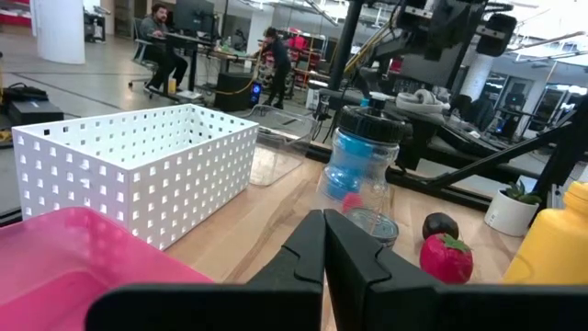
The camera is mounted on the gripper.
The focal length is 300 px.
How deep is the dark round fruit near 439,223 relative to the fingertips, in the gripper's pointing direction? Roughly is fine. Reply in plain English.
32 cm in the pointing direction.

By how much should the gripper move forward to bring its tips level with the black lid near 364,122? Roughly is fine. Reply in plain English.
18 cm more.

Quick one: lateral offset from the jaws to the black lid near 364,122? Roughly is fine. Reply in plain English.
Roughly 5 cm to the right.

Where is the dark round fruit near 439,223 left-right relative to the gripper fingers, and how far? Roughly is fine. Reply in plain English.
22 cm to the right to line up with the dark round fruit near 439,223.

In camera terms, does the TCP go up or down to point at the dark round fruit near 439,223? Reply in plain English.
Down in the wrist-cam view.

